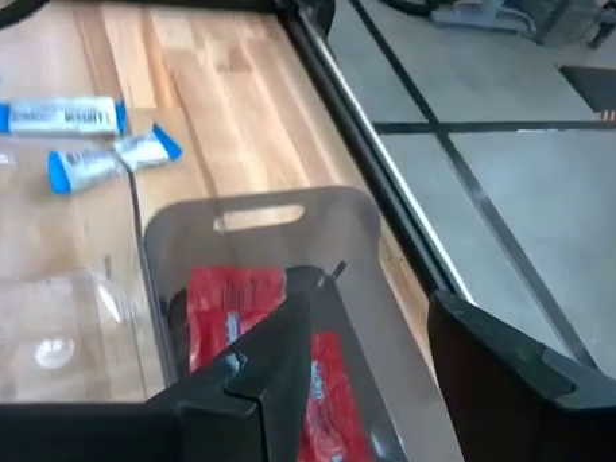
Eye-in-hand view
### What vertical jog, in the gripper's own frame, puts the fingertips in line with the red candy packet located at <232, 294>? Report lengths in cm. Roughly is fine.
It's 8 cm down.

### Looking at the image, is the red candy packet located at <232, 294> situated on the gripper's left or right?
From what I can see, left.

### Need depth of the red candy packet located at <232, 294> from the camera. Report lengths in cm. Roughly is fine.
The depth is 28 cm.

